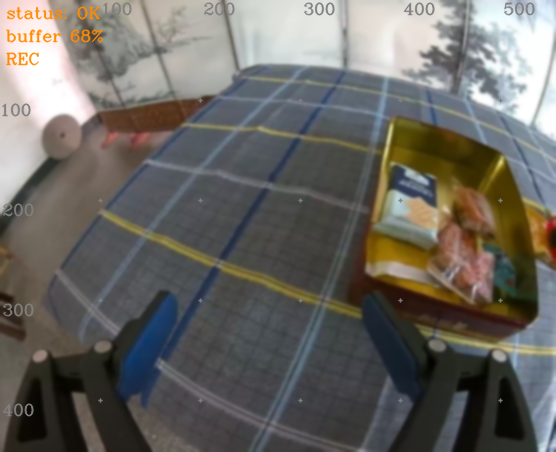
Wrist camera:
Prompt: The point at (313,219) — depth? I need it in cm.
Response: 25.2 centimetres.

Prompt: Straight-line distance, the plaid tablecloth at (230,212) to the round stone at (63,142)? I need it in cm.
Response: 269.0 centimetres.

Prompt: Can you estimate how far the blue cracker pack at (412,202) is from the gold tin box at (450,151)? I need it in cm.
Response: 14.7 centimetres.

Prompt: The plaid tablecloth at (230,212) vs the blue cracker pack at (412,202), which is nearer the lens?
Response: The blue cracker pack.

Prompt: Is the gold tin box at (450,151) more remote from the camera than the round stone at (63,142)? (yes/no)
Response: No.

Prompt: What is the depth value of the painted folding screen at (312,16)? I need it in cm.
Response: 74.9 centimetres.

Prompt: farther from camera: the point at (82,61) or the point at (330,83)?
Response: The point at (82,61).

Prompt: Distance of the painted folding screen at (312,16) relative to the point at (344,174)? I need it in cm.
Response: 91.0 centimetres.

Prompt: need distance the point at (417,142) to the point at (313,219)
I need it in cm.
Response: 18.9 centimetres.

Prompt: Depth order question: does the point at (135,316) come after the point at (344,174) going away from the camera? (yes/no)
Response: No.

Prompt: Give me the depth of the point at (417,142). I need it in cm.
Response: 28.8 centimetres.

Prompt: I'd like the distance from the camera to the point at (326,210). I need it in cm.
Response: 25.8 centimetres.

